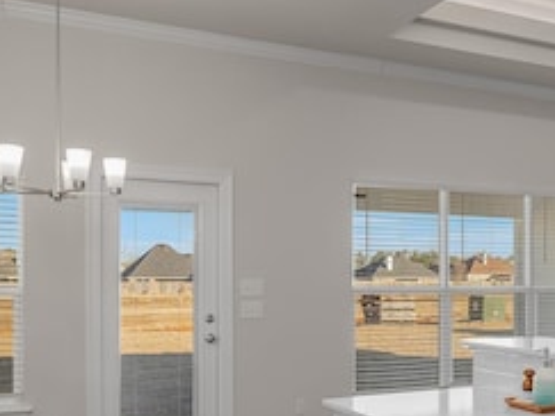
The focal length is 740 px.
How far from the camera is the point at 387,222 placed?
6021mm

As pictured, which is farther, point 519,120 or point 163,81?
point 519,120

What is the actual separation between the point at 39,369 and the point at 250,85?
2.43 meters

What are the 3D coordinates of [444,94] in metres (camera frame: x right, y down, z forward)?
(1.42, -0.95, 6.25)

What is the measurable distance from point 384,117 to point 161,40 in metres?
1.77

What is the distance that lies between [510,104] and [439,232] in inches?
53.5

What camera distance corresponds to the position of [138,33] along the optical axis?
5.46m

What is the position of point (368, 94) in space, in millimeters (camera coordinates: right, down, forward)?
(749, -889, 6015)

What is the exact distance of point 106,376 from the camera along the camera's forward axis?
5142mm

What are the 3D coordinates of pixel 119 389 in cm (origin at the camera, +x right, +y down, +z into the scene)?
(-104, 124, 518)

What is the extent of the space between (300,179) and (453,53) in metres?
1.52

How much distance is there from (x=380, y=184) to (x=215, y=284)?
1559 mm

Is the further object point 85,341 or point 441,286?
point 441,286

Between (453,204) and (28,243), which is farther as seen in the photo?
(453,204)

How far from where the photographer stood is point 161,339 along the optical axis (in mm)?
5330

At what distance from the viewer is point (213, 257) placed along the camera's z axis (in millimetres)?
5473

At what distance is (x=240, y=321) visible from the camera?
543 cm

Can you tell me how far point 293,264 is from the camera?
5.62 metres

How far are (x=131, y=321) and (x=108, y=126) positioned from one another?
1.31 metres

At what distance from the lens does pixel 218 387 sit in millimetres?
5335

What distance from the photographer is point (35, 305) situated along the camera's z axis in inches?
199
